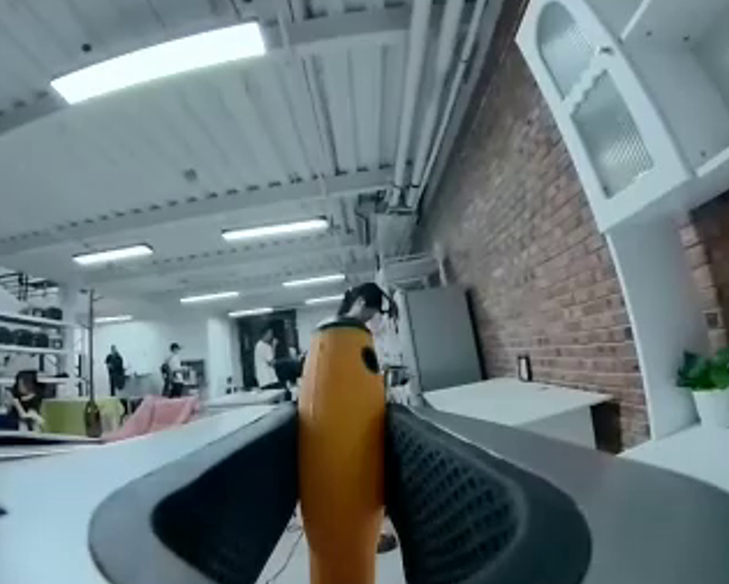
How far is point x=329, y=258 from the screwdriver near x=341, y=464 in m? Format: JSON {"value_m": 4.36}
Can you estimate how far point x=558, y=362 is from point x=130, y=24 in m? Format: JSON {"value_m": 2.89}
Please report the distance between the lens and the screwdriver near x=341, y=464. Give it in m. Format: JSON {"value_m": 0.10}
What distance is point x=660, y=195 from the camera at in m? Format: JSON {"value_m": 0.55}
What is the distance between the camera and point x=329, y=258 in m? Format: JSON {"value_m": 4.41}
